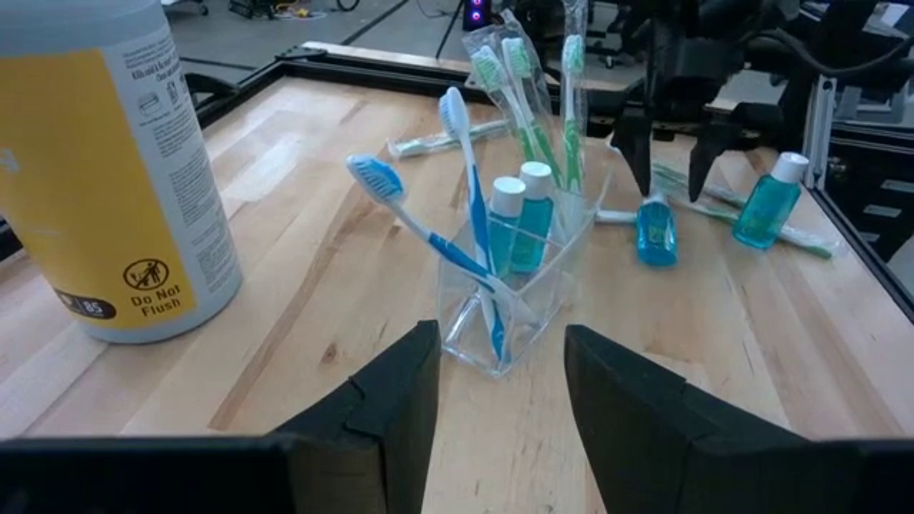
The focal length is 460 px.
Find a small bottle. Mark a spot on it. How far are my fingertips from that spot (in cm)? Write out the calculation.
Where the fingertips would meet: pixel (504, 342), depth ~ 11.0 cm
Small bottle: pixel (776, 193), depth ~ 41.5 cm
Forward = object depth - fingertip depth = 41.5 - 11.0 = 30.5 cm
Right of the fingertips ~ 27.5 cm
Down from the fingertips ~ -8.1 cm
Straight-line distance = sqrt(forward**2 + right**2 + down**2) = sqrt(30.5**2 + 27.5**2 + (-8.1)**2) = 41.9 cm
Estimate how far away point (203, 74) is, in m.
0.57
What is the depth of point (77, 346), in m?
0.30
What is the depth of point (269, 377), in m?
0.29
